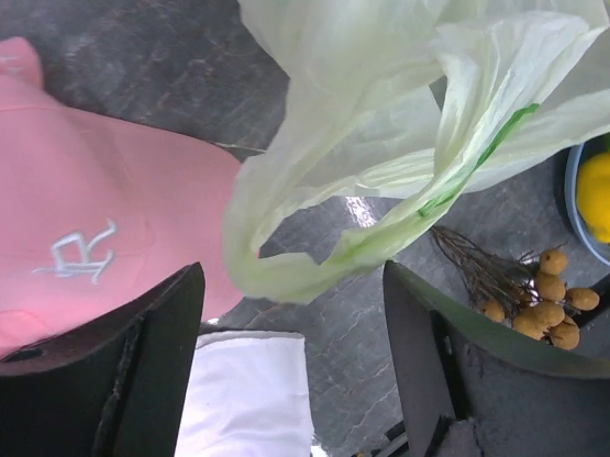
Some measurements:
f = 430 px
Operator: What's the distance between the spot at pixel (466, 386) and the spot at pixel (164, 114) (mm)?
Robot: 288 mm
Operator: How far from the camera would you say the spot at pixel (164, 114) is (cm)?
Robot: 30.9 cm
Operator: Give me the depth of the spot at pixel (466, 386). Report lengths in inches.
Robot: 3.1 in
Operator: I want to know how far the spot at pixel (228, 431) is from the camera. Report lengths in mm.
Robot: 356 mm
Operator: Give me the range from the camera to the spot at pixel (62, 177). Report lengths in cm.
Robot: 22.2 cm
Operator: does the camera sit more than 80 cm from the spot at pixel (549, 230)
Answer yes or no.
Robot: no
